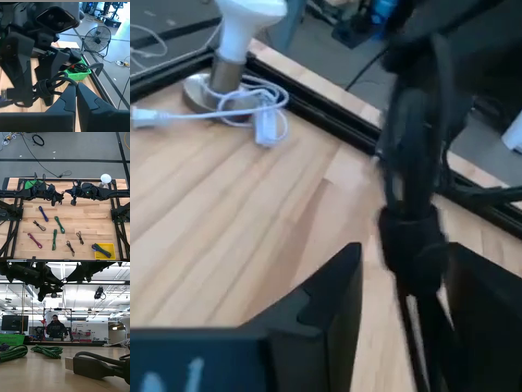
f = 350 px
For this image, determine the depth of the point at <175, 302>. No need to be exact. About 315 millimeters.
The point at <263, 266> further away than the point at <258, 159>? No.
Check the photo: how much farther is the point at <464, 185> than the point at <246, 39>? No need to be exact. About 156 millimeters.
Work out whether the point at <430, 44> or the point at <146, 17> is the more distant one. The point at <146, 17>.
